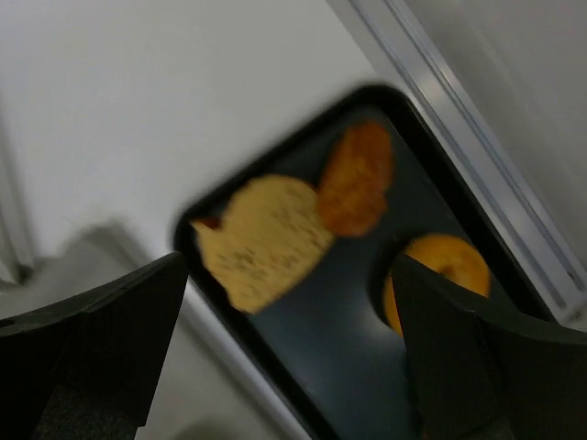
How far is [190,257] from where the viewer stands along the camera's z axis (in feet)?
1.020

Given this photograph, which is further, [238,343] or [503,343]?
[238,343]

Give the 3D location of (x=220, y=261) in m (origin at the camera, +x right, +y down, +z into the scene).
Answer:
(-0.067, 0.037, 0.299)

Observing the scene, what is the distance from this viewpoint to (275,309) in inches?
12.72

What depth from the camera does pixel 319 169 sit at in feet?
1.079

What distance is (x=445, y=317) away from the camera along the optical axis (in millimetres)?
95

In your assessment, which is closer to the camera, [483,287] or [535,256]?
[483,287]

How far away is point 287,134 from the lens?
0.326 metres

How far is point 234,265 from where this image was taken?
11.76 inches

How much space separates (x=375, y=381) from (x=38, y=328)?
12.45 inches

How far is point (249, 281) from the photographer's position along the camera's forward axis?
29.9cm

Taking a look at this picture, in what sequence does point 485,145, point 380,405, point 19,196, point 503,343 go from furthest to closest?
1. point 485,145
2. point 380,405
3. point 19,196
4. point 503,343

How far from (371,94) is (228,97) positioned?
0.131 meters

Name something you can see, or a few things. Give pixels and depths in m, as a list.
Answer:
- slice (261, 240): 0.301 m

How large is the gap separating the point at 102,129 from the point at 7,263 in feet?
0.447

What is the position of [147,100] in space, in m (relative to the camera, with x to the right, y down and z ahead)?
(-0.135, -0.103, 0.313)

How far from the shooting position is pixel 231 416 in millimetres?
306

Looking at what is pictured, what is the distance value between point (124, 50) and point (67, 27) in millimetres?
50
